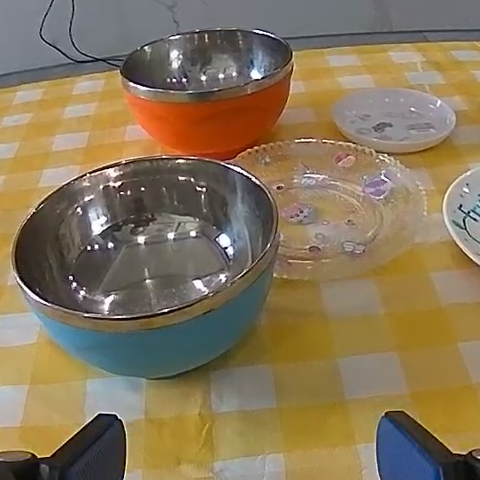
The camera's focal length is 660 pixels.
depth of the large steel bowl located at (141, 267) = 33.1cm
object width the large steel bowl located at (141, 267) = 12.0cm
